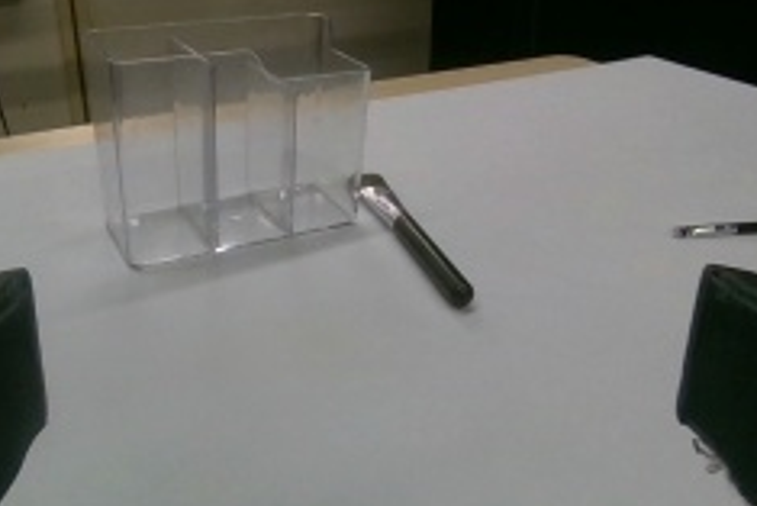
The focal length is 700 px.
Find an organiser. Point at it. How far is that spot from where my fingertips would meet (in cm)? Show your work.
Where the fingertips would meet: at (350, 298), depth: about 11.4 cm
Organiser: at (227, 98), depth: about 31.3 cm
Forward = object depth - fingertip depth = 31.3 - 11.4 = 19.9 cm
Right of the fingertips: about -3.8 cm
Down from the fingertips: about -7.6 cm
Distance = sqrt(forward^2 + right^2 + down^2) = sqrt(19.9^2 + (-3.8)^2 + (-7.6)^2) = 21.6 cm
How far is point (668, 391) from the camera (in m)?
0.27
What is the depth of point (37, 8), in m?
1.42
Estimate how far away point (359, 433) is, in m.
0.25
